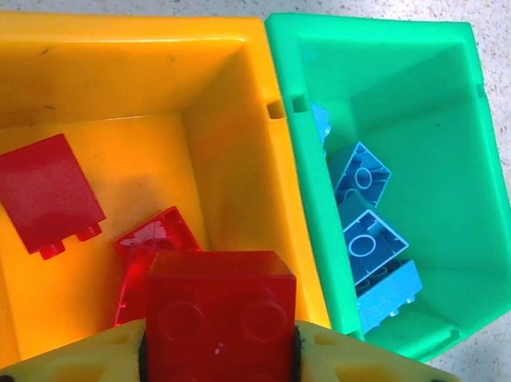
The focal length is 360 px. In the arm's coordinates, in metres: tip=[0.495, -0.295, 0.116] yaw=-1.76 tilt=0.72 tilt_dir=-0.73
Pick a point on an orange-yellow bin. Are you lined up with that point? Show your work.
Orange-yellow bin: pixel (166, 106)
Where the gripper would land if lowered vertically: (220, 339)
Error right in the picture ~ 0.005 m, ignoring height (the point only appears left of the landing spot because of the viewpoint)
Error up in the picture ~ 0.096 m
Picture right, in the arm's axes = (cos(yaw), sin(yaw)) = (cos(-1.76), sin(-1.76)) = (-0.188, -0.982)
Picture up, in the arm's axes = (-sin(yaw), cos(yaw)) = (0.982, -0.188)
Move = error right * picture right + error up * picture up = 0.005 * (-0.188, -0.982) + 0.096 * (0.982, -0.188) = (0.093, -0.023) m
Target = tip + move = (0.495, -0.295) + (0.093, -0.023) = (0.588, -0.318) m
Distance to move = sqrt(0.093**2 + (-0.023)**2) = 0.096 m
Lined up (within 0.02 m)? 0.096 >= 0.02, so no
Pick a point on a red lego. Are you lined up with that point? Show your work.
Red lego: pixel (37, 180)
Where the gripper would land if lowered vertically: (220, 339)
Error right in the picture ~ -0.049 m
Error up in the picture ~ 0.051 m
Picture right, in the arm's axes = (cos(yaw), sin(yaw)) = (cos(-1.76), sin(-1.76)) = (-0.188, -0.982)
Picture up, in the arm's axes = (-sin(yaw), cos(yaw)) = (0.982, -0.188)
Move = error right * picture right + error up * picture up = -0.049 * (-0.188, -0.982) + 0.051 * (0.982, -0.188) = (0.059, 0.039) m
Target = tip + move = (0.495, -0.295) + (0.059, 0.039) = (0.554, -0.256) m
Distance to move = sqrt(0.059**2 + 0.039**2) = 0.071 m
Lined up (within 0.02 m)? 0.071 >= 0.02, so no
